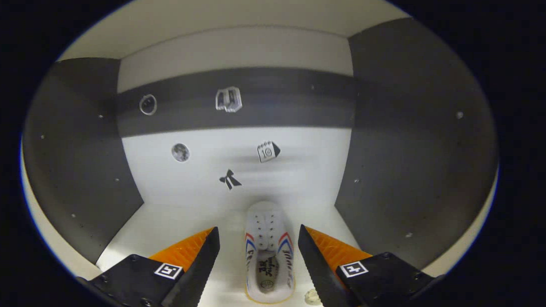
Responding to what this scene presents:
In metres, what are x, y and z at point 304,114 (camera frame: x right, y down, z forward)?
(0.056, -0.076, 0.266)

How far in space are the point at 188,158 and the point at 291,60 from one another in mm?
277

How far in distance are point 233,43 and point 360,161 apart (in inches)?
12.75

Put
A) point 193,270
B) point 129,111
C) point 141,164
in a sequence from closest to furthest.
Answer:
point 193,270, point 129,111, point 141,164

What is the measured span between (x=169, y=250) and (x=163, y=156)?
0.25 metres

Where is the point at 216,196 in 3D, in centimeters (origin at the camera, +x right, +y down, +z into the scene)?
(-11.6, 10.1, 30.5)

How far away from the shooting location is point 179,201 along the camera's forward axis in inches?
11.86

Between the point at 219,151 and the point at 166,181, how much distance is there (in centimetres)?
15.0

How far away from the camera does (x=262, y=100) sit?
252 millimetres

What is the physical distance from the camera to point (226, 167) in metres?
0.29

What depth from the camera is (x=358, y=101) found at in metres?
0.25

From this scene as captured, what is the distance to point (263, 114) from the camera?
0.26 meters

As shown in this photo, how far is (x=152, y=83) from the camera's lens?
213mm

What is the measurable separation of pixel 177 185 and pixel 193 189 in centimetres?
3.8

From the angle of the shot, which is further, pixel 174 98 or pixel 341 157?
pixel 341 157

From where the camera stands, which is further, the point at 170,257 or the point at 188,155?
the point at 188,155

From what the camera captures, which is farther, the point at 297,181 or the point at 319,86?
the point at 297,181

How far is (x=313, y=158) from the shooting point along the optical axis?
0.970 feet

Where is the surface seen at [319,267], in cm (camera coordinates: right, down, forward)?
(3.3, 8.3, 7.6)

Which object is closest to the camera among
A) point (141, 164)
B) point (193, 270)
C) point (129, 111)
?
point (193, 270)

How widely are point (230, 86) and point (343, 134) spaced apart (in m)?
0.23

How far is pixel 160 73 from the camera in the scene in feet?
0.69

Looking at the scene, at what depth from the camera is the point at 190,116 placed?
0.25 meters
